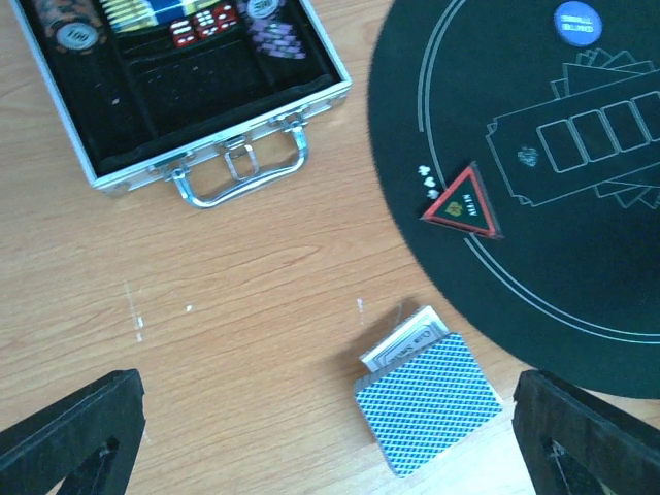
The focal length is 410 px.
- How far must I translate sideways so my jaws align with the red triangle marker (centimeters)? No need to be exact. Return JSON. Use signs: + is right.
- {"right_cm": 11}
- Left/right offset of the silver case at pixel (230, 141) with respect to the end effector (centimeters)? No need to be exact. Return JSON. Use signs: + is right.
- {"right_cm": -7}
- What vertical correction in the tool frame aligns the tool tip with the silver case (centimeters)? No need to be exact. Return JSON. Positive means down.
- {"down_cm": -2}
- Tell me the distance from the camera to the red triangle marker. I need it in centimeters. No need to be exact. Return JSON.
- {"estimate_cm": 33}
